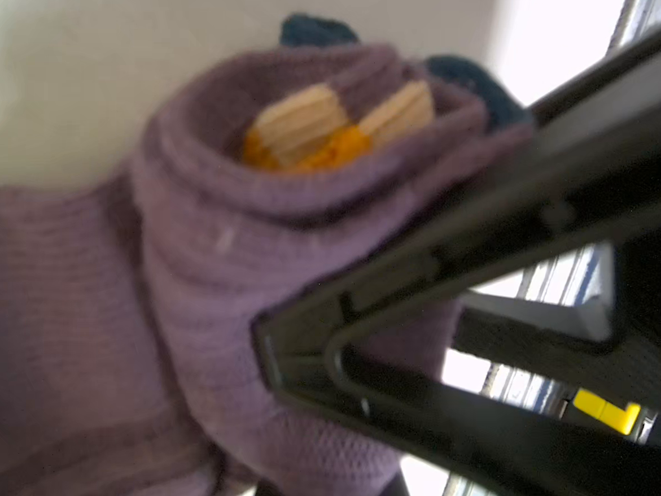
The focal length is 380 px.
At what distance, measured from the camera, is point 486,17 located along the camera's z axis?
0.11 m

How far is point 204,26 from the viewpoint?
6.4 cm

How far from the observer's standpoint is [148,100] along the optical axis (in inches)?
2.49

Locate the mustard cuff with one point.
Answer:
[319,147]

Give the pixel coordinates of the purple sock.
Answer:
[202, 266]

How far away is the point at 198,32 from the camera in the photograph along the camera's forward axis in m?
0.06

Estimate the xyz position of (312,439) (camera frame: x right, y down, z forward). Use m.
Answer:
(-0.003, 0.030, 0.065)

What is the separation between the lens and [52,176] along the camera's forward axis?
5.9 centimetres

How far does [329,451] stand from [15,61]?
0.07m

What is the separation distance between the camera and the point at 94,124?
0.06m

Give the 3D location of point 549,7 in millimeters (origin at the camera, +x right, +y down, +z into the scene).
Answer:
(75, -77, 123)

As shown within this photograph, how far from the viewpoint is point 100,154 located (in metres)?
0.06

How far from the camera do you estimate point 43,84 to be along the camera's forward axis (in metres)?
0.05
